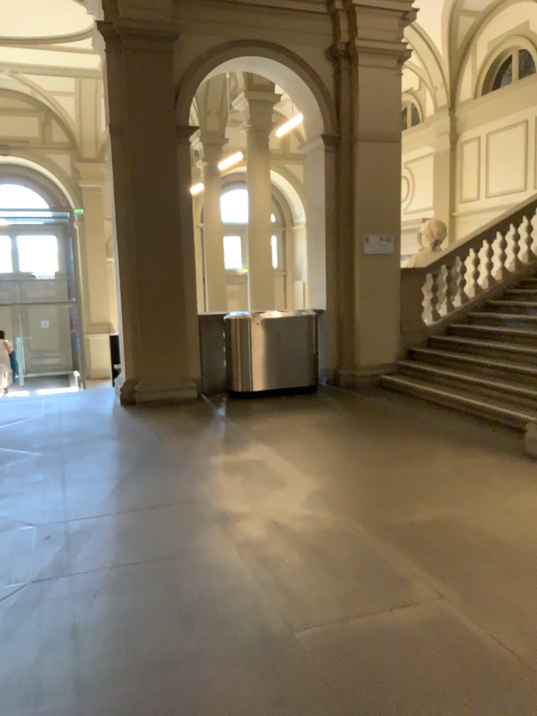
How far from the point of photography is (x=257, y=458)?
473cm

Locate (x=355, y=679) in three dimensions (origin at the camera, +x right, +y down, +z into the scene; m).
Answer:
(0.30, 1.15, 2.14)

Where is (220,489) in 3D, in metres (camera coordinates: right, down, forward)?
(-0.33, 0.91, 4.08)

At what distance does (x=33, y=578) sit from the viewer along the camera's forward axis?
2.94 metres

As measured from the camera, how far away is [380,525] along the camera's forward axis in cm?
344

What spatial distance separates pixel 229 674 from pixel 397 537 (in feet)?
4.57

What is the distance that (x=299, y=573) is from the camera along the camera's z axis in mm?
2914

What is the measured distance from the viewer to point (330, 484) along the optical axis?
4.15 m

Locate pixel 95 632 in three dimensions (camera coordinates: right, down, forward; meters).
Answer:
(-0.72, 1.14, 2.47)

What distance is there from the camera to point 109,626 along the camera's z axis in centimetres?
251

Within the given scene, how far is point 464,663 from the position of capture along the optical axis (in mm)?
2221

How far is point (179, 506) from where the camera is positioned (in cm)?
381

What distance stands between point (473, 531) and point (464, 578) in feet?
1.84

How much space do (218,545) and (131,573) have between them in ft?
1.62

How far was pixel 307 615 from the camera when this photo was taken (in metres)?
2.55
